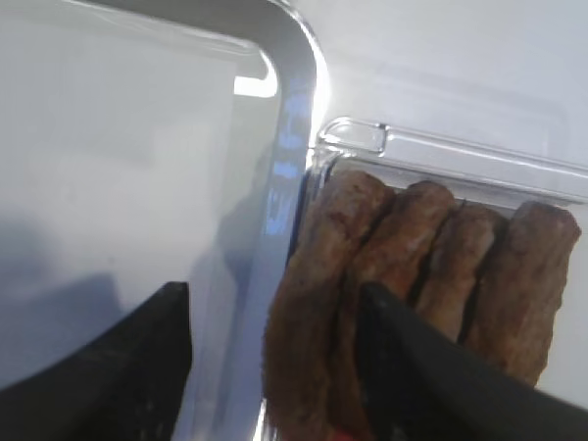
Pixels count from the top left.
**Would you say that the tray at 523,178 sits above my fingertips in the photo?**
yes

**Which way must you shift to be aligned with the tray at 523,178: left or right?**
right

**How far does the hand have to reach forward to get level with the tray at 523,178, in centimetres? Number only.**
9.8

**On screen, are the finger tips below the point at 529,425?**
no

